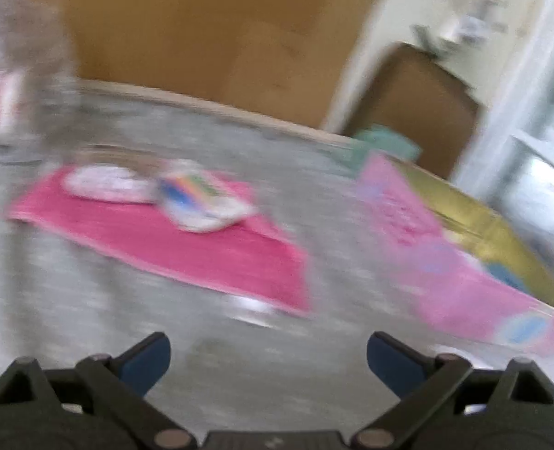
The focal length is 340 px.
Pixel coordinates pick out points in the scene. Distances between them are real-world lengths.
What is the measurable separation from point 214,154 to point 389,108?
1.003 ft

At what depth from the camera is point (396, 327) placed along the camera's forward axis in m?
0.269

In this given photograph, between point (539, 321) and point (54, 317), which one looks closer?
point (54, 317)

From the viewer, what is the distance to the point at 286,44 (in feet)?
1.393

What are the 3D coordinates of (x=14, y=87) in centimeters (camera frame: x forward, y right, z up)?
(22.9, -24.2, 13.4)

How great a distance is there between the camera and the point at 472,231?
0.595 metres

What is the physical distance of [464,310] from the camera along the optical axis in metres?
0.275

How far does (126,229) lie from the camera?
221mm

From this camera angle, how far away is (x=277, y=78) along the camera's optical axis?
0.455 meters

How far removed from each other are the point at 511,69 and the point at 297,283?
0.756 m

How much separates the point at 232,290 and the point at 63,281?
110mm

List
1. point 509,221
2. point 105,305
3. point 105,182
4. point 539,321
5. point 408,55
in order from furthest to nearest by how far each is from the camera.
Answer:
1. point 509,221
2. point 408,55
3. point 539,321
4. point 105,182
5. point 105,305

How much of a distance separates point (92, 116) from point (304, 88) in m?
0.300

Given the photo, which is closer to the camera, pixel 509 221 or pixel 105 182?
pixel 105 182

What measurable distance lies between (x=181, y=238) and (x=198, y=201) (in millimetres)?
47

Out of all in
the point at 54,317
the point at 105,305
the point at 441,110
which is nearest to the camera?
the point at 54,317

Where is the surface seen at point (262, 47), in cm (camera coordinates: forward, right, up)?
(41.6, -1.8, 24.0)

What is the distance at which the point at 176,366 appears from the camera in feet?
0.536

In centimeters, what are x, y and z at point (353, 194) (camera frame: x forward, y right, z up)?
(49.1, 11.2, 4.5)

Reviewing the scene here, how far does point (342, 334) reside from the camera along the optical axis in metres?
0.239

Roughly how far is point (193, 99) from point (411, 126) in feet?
1.237

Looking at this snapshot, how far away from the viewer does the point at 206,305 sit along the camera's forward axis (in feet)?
0.690
